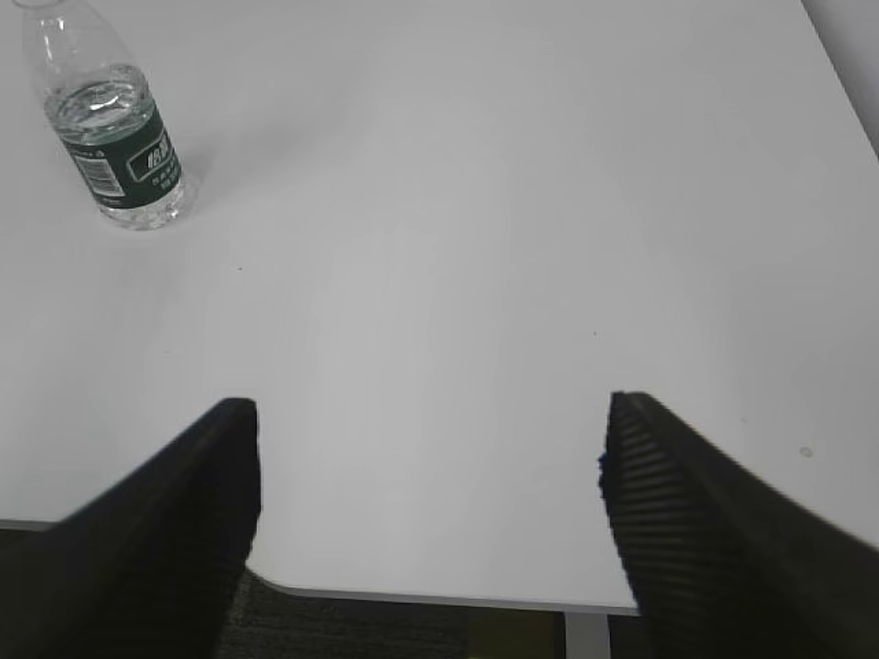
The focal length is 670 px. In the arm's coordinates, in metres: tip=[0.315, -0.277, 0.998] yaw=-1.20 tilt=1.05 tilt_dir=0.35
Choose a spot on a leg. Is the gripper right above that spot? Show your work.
Leg: at (584, 636)
Going straight down, the gripper lands at: (411, 657)
Error right in the picture ≈ 0.095 m
Error up in the picture ≈ 0.018 m
Picture right, in the arm's axes = (cos(yaw), sin(yaw)) = (cos(-1.20), sin(-1.20)) = (0.362, -0.932)
Picture up, in the arm's axes = (-sin(yaw), cos(yaw)) = (0.932, 0.362)
Move = error right × picture right + error up × picture up = 0.095 × (0.362, -0.932) + 0.018 × (0.932, 0.362) = (0.051, -0.082) m
Target = tip + move = (0.315, -0.277) + (0.051, -0.082) = (0.366, -0.359) m
Length of the move = √(0.051² + (-0.082)²) = 0.097 m
Lined up (within 0.02 m)? 0.097 ≥ 0.02, so no
